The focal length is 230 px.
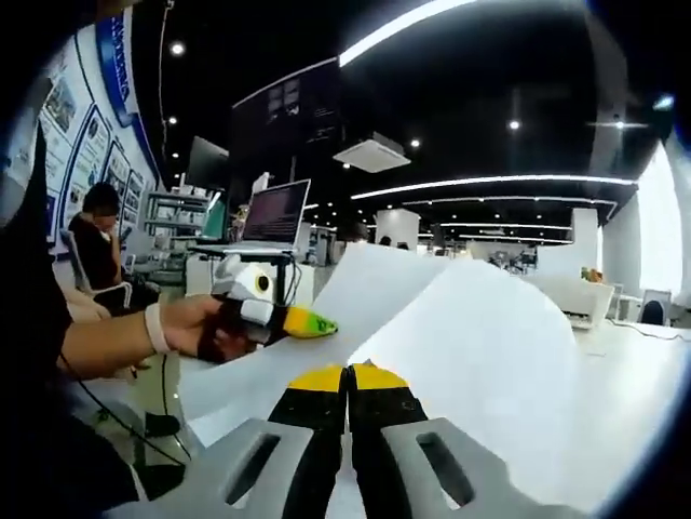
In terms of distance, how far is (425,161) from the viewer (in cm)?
368.2

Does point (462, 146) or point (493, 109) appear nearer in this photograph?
point (493, 109)

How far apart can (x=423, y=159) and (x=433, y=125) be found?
101.8 cm

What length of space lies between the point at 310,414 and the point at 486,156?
4.162 metres

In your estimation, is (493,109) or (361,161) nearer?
(493,109)

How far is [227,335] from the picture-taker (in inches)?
8.92

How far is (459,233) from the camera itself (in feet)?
18.115

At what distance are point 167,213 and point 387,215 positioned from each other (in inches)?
215.81

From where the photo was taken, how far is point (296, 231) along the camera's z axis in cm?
70.1

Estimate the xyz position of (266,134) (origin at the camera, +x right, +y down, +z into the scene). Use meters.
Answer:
(-0.319, -0.510, 0.766)

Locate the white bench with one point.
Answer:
(637, 400)

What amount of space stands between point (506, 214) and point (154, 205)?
8.571 meters

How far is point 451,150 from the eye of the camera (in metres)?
3.145

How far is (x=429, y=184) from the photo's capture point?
439.4 centimetres

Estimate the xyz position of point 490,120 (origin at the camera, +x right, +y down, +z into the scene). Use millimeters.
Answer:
(1905, -1870, 2111)

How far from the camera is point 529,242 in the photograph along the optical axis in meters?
4.720

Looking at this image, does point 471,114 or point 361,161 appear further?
point 361,161

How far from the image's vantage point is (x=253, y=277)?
28.0cm
